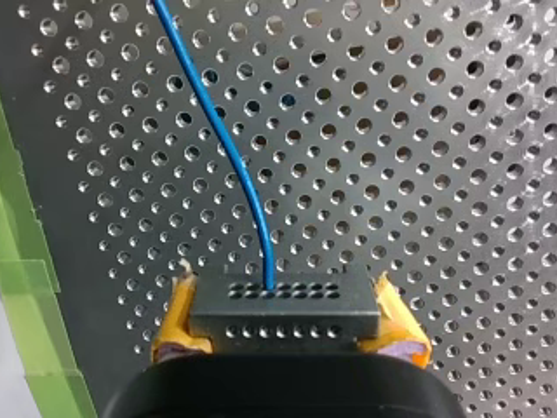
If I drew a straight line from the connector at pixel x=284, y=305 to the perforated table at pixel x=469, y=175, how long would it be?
about 9 inches
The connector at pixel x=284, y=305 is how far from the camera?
about 5 inches
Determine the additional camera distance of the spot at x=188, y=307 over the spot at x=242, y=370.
about 2 inches
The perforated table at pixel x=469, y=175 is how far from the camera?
about 12 inches
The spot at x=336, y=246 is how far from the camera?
about 13 inches
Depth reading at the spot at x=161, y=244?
about 13 inches
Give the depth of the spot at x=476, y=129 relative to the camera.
about 12 inches
